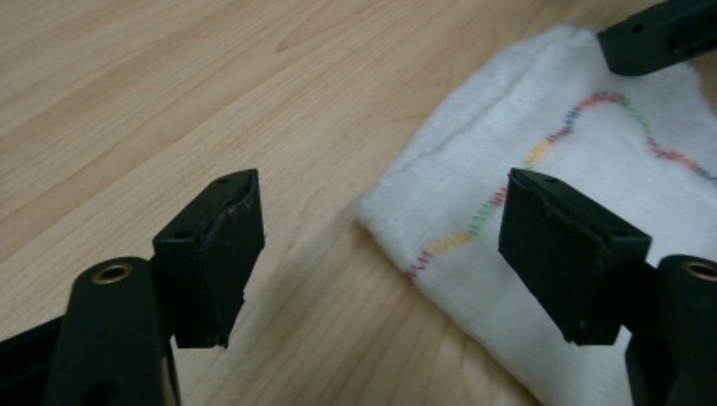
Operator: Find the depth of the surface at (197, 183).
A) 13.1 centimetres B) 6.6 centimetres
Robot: A)
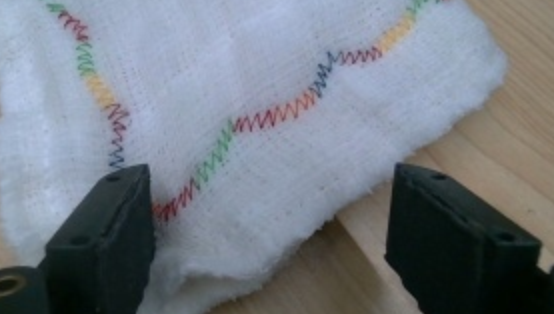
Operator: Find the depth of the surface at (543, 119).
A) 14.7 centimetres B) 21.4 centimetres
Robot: A)
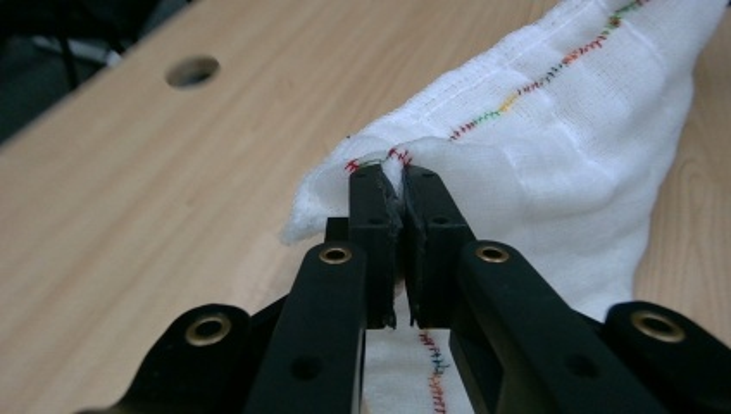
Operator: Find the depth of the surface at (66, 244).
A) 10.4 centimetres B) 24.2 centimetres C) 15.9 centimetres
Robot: B)
